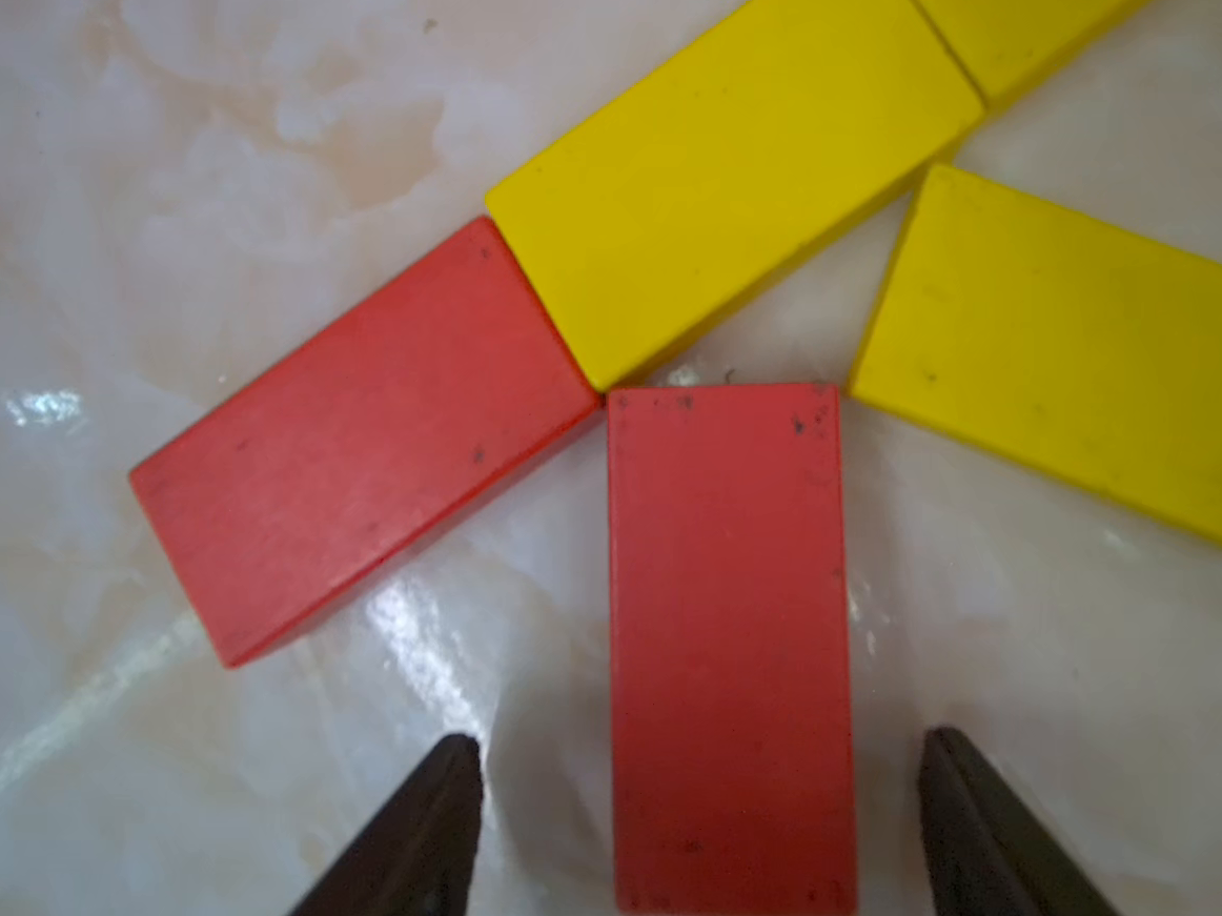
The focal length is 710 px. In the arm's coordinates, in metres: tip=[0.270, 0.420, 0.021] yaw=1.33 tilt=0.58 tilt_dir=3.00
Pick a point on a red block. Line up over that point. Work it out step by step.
Red block: at (732, 747)
Spot straight below the gripper: (692, 778)
Error right in the image ≈ 0.005 m
Error up in the image ≈ 0.007 m
Image right, in the arm's axes = (cos(yaw), sin(yaw)) = (cos(1.33), sin(1.33)) = (0.238, 0.971)
Image up, in the arm's axes = (-sin(yaw), cos(yaw)) = (-0.971, 0.238)
Move = error right * image right + error up * image up = 0.005 * (0.238, 0.971) + 0.007 * (-0.971, 0.238) = (-0.006, 0.007) m
New position = tip + move = (0.270, 0.420) + (-0.006, 0.007) = (0.264, 0.427) m
Distance to move = sqrt((-0.006)^2 + 0.007^2) = 0.009 m
Already lined up (within 0.02 m)? 0.009 < 0.02, so yes
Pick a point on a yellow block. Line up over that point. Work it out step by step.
Yellow block: at (1068, 344)
Spot straight below the gripper: (692, 778)
Error right in the image ≈ 0.050 m
Error up in the image ≈ 0.053 m
Image right, in the arm's axes = (cos(yaw), sin(yaw)) = (cos(1.33), sin(1.33)) = (0.238, 0.971)
Image up, in the arm's axes = (-sin(yaw), cos(yaw)) = (-0.971, 0.238)
Move = error right * image right + error up * image up = 0.050 * (0.238, 0.971) + 0.053 * (-0.971, 0.238) = (-0.040, 0.061) m
New position = tip + move = (0.270, 0.420) + (-0.040, 0.061) = (0.230, 0.481) m
Distance to move = sqrt((-0.040)^2 + 0.061^2) = 0.073 m
Already lined up (within 0.02 m)? 0.073 >= 0.02, so no
